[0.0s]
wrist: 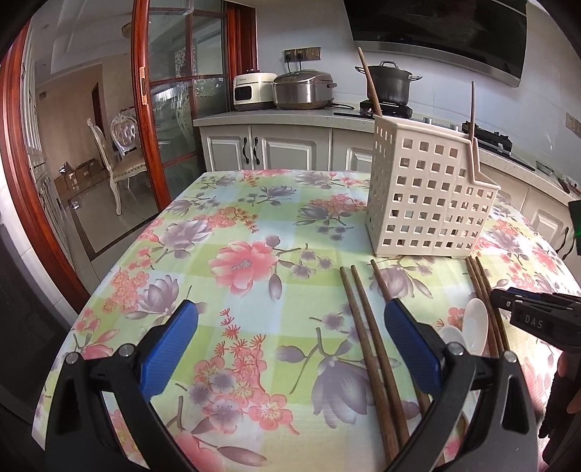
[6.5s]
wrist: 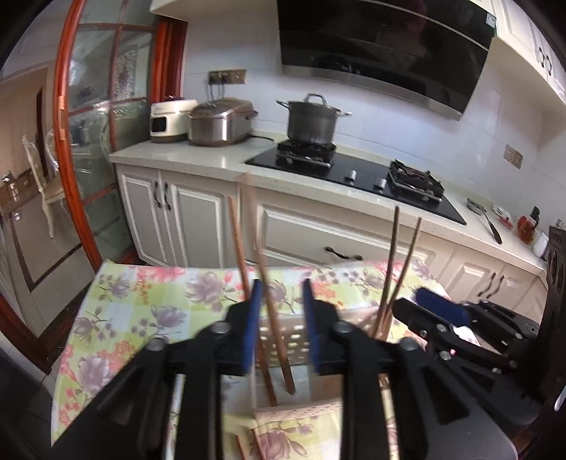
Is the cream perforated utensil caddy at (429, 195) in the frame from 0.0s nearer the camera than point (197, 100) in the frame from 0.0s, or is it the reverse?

The cream perforated utensil caddy at (429, 195) in the frame from 0.0s.

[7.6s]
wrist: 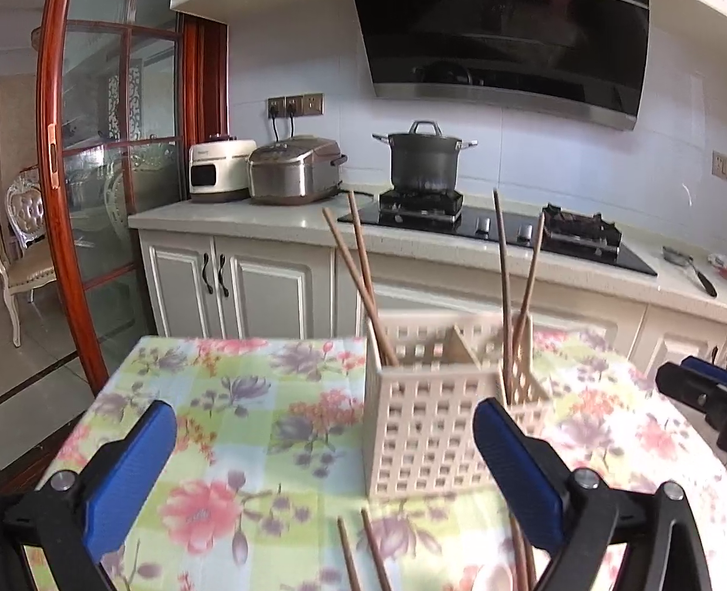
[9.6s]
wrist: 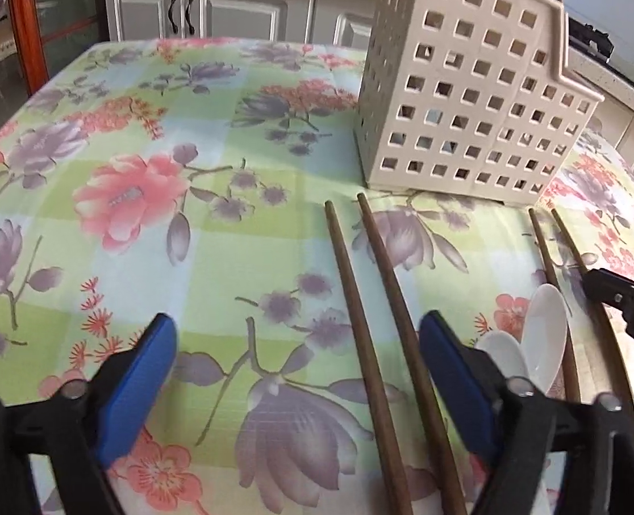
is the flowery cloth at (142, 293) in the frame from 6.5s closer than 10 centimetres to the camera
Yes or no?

No.

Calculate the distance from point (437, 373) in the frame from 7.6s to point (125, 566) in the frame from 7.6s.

28.8 centimetres.

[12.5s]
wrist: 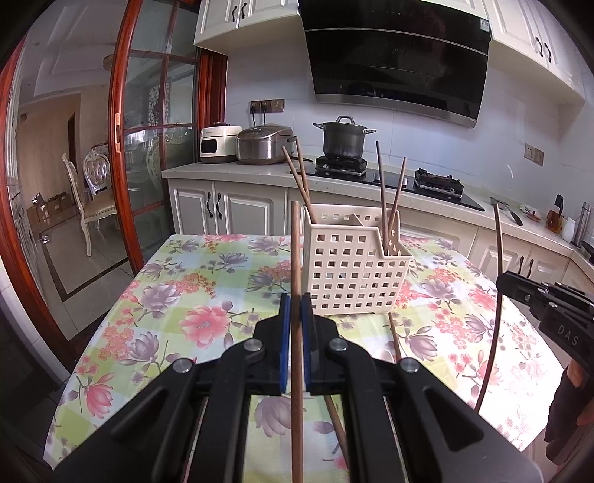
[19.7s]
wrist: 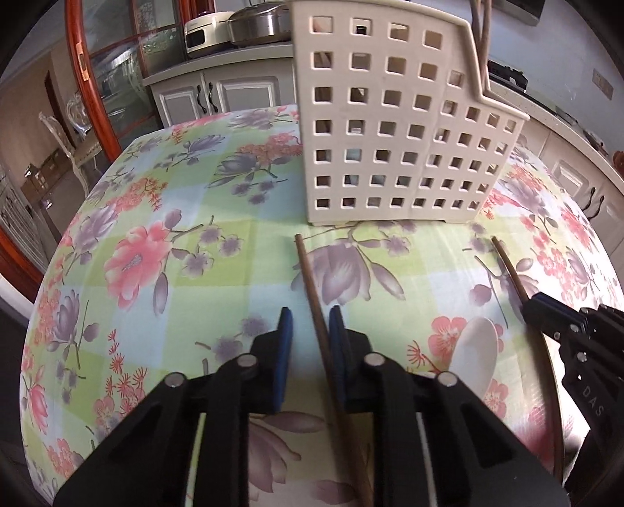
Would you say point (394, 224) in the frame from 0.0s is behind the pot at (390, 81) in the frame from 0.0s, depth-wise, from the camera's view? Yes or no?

No.

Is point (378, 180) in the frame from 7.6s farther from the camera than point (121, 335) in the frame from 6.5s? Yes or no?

Yes.

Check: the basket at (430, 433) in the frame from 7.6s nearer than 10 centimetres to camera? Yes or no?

No.

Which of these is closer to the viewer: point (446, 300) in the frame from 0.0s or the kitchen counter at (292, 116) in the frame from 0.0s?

Point (446, 300) in the frame from 0.0s.

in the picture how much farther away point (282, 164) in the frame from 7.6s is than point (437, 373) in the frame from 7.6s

79.6 centimetres.

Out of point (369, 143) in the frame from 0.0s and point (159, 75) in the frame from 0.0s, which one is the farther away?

Point (159, 75) in the frame from 0.0s.

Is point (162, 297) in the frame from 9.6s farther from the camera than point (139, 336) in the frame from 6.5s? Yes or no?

No.

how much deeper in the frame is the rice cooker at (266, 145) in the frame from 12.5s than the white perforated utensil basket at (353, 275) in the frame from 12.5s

76.7 centimetres.

